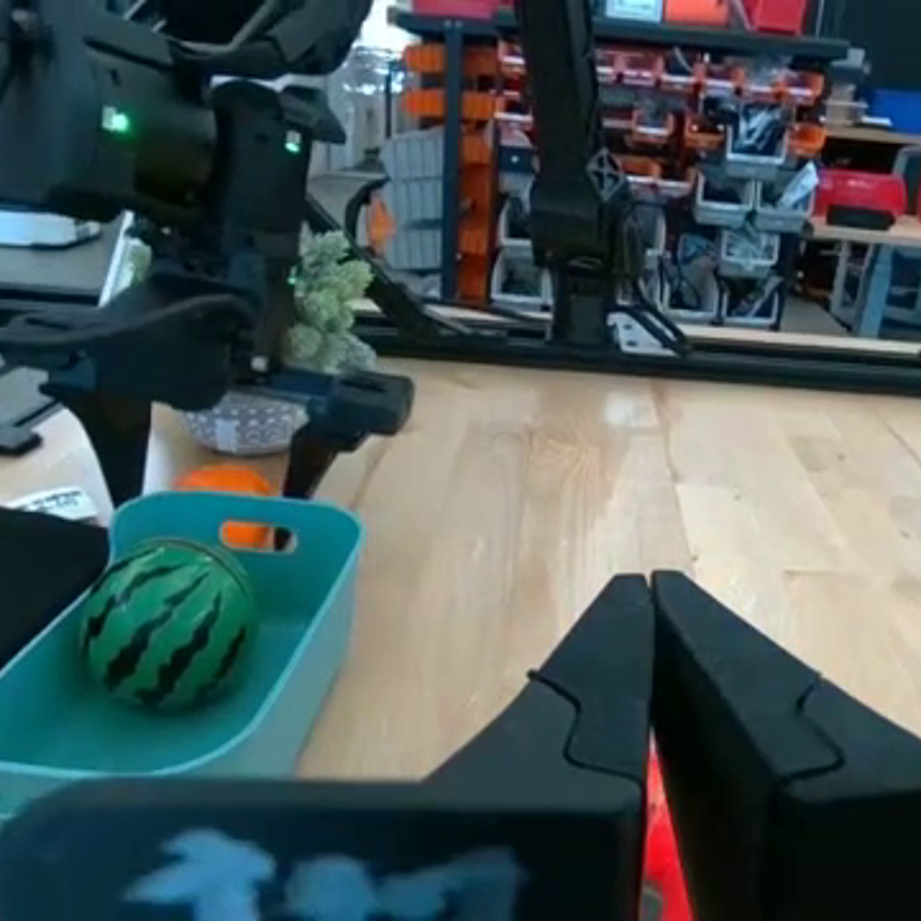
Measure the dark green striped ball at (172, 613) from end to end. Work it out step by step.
True size ~ 6.1 cm
Endpoints: (166, 710), (177, 537)
Apparent size = sqrt((177 - 166)**2 + (710 - 537)**2) = 173 px
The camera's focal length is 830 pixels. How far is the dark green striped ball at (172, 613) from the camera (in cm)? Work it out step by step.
Distance = focal length * true size / apparent size = 830 * 6.1 / 173 = 29.3 cm
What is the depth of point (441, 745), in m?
0.306
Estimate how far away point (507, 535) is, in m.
0.446
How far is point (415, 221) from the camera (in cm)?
250.8
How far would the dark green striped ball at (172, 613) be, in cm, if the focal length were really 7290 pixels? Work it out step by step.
Distance = focal length * true size / apparent size = 7290 * 6.1 / 173 = 257.0 cm
